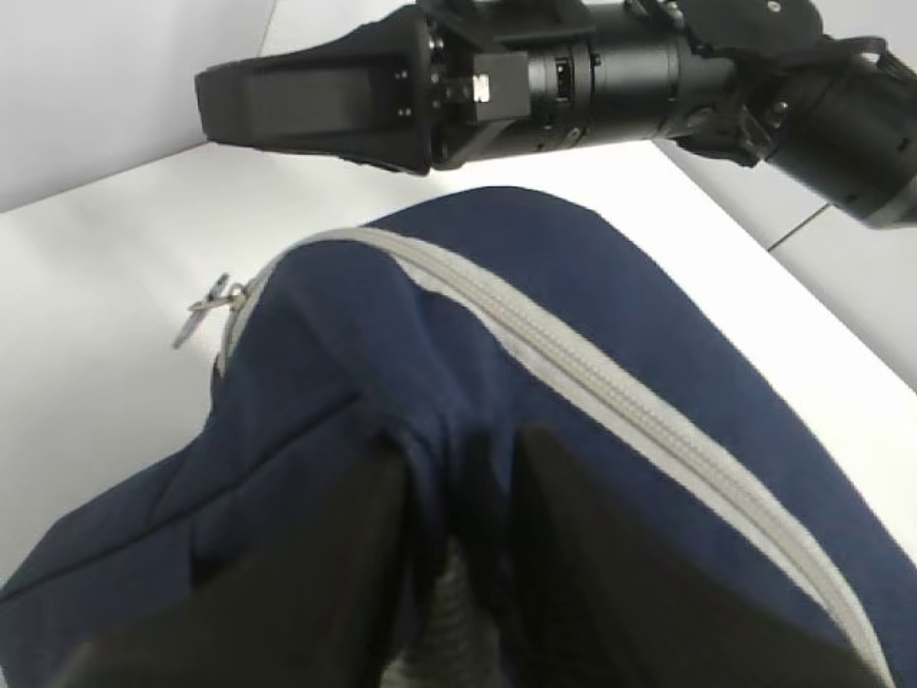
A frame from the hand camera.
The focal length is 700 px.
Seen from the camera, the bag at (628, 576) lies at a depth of 7.5 cm.
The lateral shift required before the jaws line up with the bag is 1.6 cm right.
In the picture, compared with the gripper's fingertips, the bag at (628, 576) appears lower.
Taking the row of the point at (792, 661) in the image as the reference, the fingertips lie above it.
